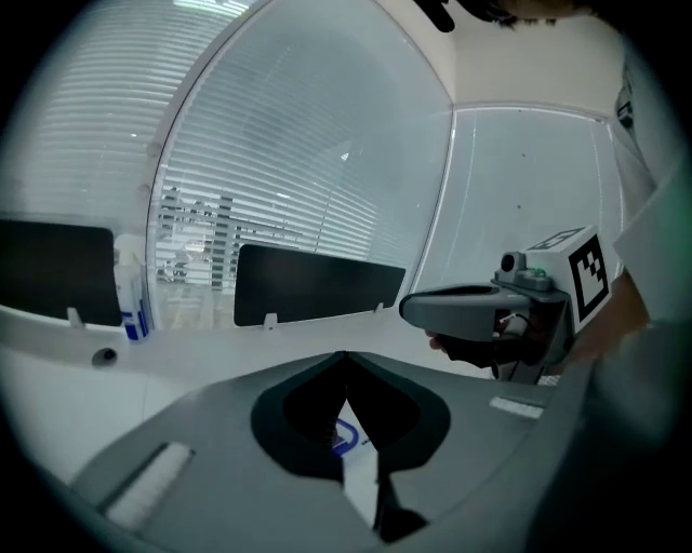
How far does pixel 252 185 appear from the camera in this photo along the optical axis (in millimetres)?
332

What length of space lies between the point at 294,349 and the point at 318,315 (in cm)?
17.3

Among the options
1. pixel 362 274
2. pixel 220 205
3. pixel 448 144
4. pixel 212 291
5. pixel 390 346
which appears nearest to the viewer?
pixel 220 205

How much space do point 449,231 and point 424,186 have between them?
32.9 centimetres

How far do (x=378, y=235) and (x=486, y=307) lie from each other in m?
0.619

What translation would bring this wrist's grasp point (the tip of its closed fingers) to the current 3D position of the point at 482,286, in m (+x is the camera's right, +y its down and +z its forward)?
(0.126, -0.042, 0.024)

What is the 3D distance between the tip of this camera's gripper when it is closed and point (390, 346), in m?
0.501

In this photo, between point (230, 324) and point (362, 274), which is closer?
point (230, 324)

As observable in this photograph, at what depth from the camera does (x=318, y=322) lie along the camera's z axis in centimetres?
58.0

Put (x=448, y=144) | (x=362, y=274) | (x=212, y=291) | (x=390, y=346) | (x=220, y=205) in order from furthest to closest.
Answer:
(x=448, y=144), (x=362, y=274), (x=390, y=346), (x=212, y=291), (x=220, y=205)

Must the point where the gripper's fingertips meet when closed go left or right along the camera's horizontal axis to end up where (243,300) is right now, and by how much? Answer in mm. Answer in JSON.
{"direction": "left", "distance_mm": 277}

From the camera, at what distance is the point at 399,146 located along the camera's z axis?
576 mm

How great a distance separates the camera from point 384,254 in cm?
74.2

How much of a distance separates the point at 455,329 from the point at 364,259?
575 mm

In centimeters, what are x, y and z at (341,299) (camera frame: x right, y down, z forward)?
(-2.2, 9.5, 61.5)

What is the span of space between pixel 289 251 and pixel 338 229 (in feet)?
0.631

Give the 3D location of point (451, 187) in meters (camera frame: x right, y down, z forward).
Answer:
(0.676, -0.569, 0.877)

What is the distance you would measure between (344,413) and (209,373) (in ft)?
0.921

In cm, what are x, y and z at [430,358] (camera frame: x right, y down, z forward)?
(30.3, 30.1, 51.4)

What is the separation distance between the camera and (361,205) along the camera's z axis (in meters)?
0.563

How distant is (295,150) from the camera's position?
14.20 inches

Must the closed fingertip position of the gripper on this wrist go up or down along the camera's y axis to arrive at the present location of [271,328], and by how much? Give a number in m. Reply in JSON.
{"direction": "down", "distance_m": 0.110}

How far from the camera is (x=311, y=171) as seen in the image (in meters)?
0.410

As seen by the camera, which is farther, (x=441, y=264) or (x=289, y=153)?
(x=441, y=264)

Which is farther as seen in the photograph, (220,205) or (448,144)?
(448,144)

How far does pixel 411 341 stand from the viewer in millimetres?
608

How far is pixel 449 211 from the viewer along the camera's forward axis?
35.45 inches
